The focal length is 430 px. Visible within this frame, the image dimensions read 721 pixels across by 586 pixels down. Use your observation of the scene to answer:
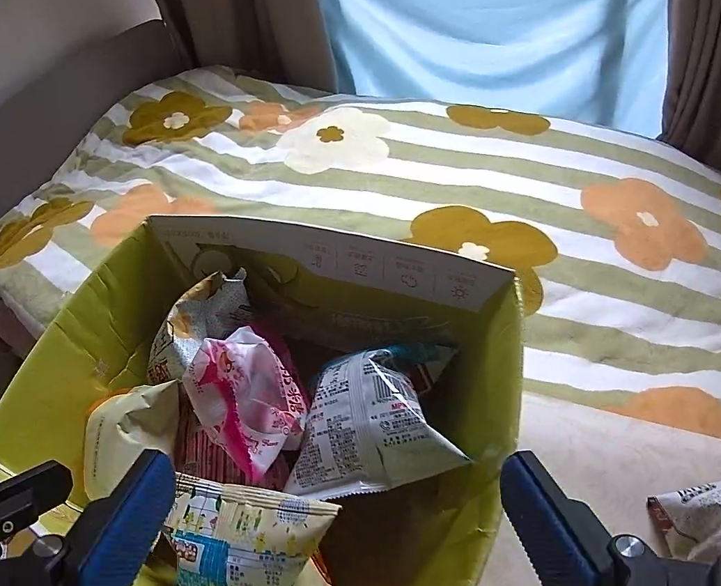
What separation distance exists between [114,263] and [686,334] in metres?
0.737

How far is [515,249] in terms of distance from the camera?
2.141 feet

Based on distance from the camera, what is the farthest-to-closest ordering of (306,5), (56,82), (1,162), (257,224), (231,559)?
1. (306,5)
2. (56,82)
3. (1,162)
4. (257,224)
5. (231,559)

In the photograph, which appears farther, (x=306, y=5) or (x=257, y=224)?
(x=306, y=5)

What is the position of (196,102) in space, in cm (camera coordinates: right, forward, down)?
(-44.7, 105.6, -54.6)

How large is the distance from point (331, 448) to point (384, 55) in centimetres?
128.0

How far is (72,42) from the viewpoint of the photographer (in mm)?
856

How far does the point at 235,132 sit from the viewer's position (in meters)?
0.994

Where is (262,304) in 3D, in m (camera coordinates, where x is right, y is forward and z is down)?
(-0.075, 0.322, 0.009)

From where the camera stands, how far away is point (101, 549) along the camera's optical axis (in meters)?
0.063

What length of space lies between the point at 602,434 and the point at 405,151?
719 mm

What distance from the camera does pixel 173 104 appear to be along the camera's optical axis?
1031 mm

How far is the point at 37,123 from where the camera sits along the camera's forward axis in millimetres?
810

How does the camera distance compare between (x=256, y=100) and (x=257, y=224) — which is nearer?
(x=257, y=224)

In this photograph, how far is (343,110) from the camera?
1001mm

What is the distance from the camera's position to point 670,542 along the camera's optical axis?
0.196 metres

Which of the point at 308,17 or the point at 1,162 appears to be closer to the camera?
the point at 1,162

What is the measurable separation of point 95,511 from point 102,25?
4.612 ft

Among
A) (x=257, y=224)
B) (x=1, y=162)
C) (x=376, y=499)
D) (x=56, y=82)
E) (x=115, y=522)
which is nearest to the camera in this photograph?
(x=115, y=522)

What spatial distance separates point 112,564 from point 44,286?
0.703 meters

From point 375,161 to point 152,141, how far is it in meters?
0.563

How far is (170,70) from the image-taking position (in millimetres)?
1150

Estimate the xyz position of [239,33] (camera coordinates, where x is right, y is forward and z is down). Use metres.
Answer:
(-0.367, 1.154, -0.845)
